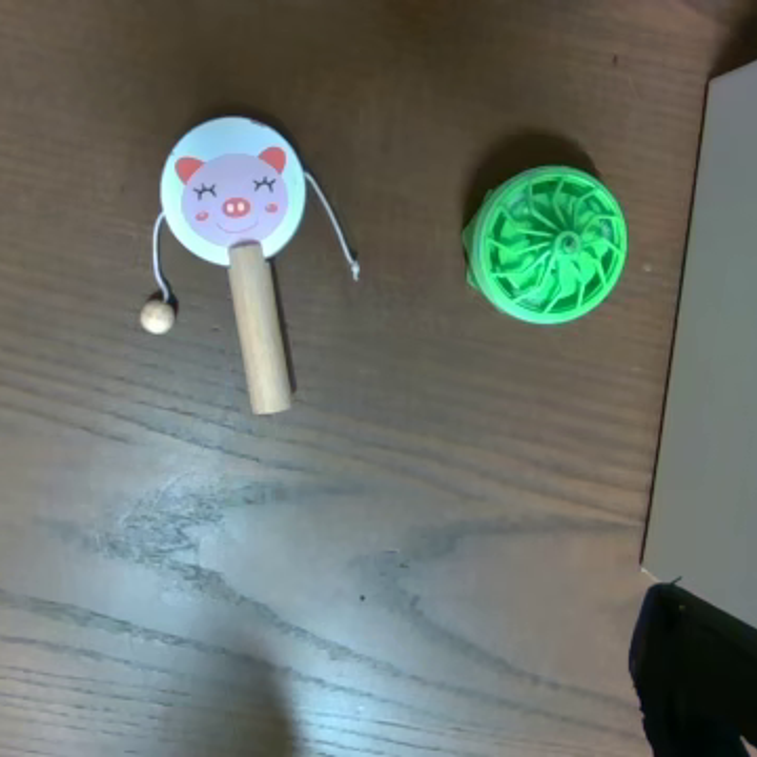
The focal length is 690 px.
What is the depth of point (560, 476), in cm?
26.4
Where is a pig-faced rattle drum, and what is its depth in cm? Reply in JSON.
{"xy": [234, 177], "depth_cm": 23.3}
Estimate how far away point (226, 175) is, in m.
0.23
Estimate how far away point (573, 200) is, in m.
0.22
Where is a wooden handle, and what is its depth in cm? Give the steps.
Location: (253, 280)
Opposite edges: (244, 242), (273, 412)
Apparent size = √((273 - 244)² + (412 - 242)²) = 172 px
Real size ≈ 6.0 cm
Distance from the camera = focal length × real size / apparent size = 690 × 6.0 / 172 = 24.1 cm
